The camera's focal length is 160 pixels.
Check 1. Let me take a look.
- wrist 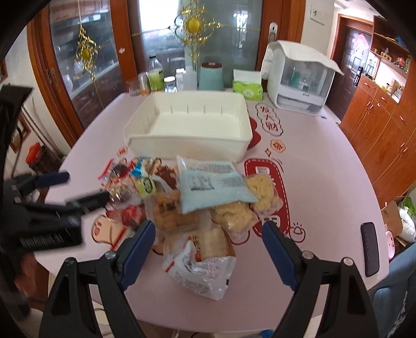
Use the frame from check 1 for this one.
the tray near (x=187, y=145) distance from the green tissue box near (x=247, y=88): 419 millimeters
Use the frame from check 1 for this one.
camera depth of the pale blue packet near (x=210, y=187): 271 millimeters
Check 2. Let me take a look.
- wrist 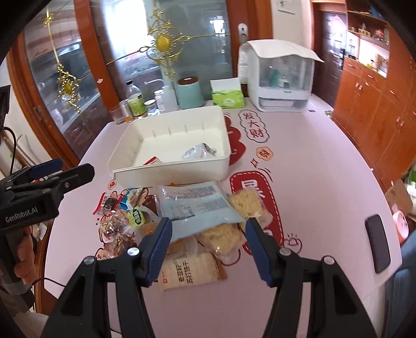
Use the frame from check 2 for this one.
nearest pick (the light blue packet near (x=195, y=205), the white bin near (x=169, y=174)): the light blue packet
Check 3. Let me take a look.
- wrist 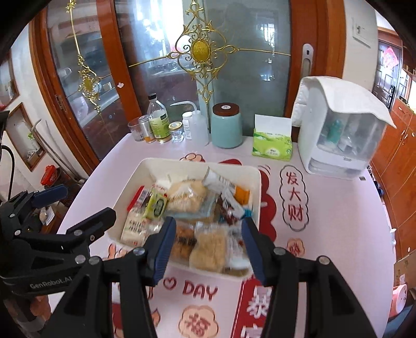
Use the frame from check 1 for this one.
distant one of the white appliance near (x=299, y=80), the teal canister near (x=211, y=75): the teal canister
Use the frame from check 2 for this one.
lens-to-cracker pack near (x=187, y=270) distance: 251 millimeters
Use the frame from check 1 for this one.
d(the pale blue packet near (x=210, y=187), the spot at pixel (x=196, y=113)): 349 millimeters
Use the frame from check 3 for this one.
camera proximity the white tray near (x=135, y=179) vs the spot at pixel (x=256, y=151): the white tray near (x=135, y=179)
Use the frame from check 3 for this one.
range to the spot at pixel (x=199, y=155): 526 millimeters
